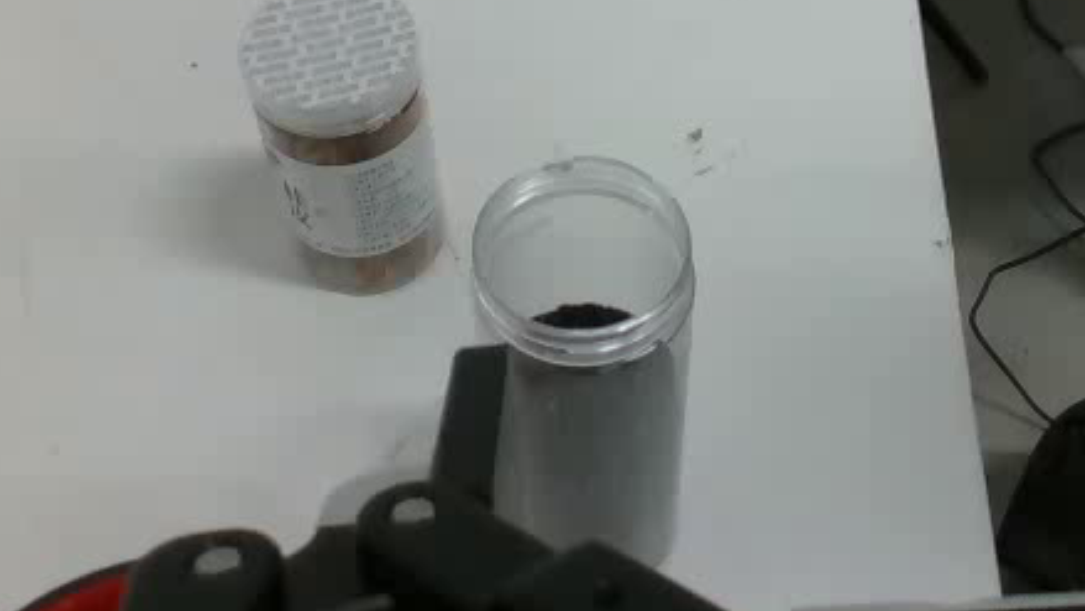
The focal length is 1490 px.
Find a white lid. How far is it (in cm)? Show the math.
Position in the image: (327, 50)
Opposite edges: (240, 66), (415, 52)
Size in the image = √((415 - 240)² + (66 - 52)²) = 176 px
Real size ≈ 6.1 cm
Depth = focal length × real size / size in the image = 1490 × 6.1 / 176 = 51.6 cm
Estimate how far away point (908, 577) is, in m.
0.534
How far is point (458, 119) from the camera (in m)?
0.663
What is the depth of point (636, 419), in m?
0.437
